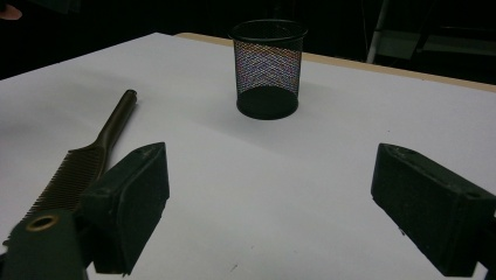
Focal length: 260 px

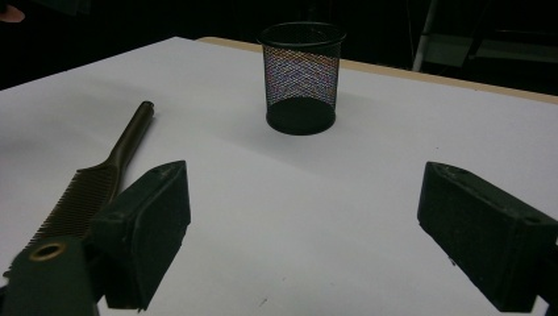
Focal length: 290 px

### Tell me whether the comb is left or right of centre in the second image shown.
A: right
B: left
B

